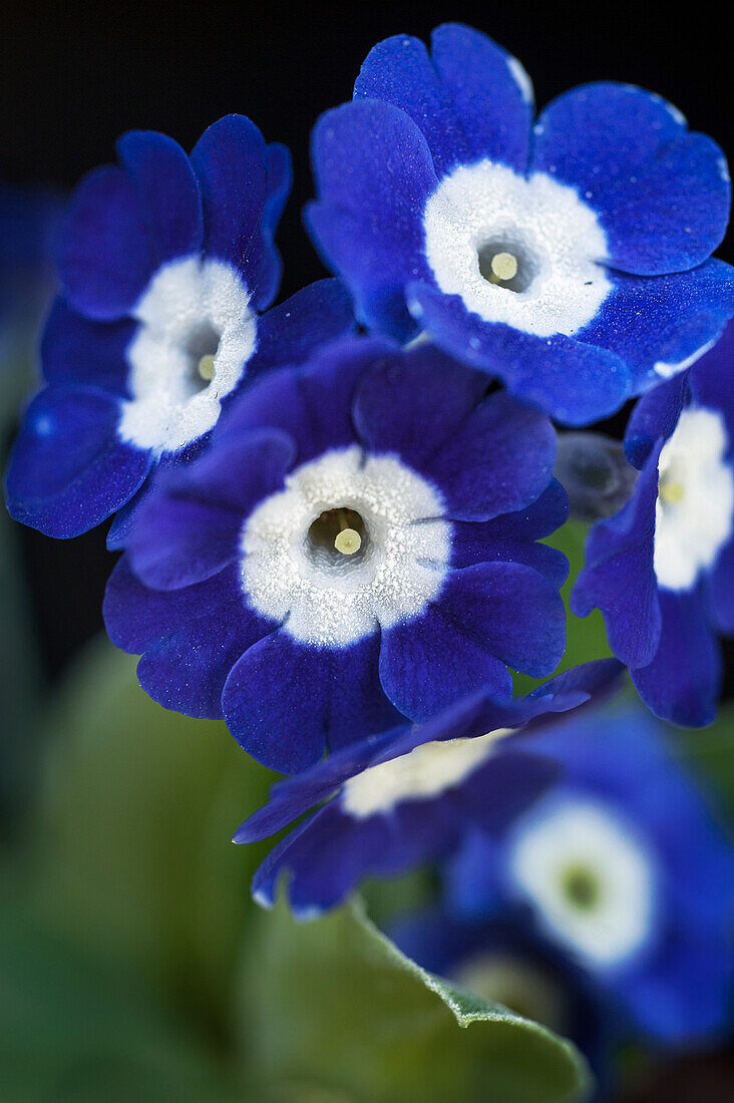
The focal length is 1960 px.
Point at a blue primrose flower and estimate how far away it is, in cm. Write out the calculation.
Pixel: (347, 553)
Edge pixels: (141, 665), (552, 443)
Size in the image = sqrt((552 - 141)**2 + (665 - 443)**2) = 467 px
True size ~ 2.5 cm
Depth = focal length * true size / size in the image = 1960 * 2.5 / 467 = 10.5 cm
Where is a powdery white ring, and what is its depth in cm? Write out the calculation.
Pixel: (347, 580)
Edge pixels: (248, 597), (441, 504)
Size in the image = sqrt((441 - 248)**2 + (597 - 504)**2) = 214 px
True size ~ 1.2 cm
Depth = focal length * true size / size in the image = 1960 * 1.2 / 214 = 11.0 cm
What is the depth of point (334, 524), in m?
0.111
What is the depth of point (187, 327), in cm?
11.6
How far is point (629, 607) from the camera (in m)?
0.106
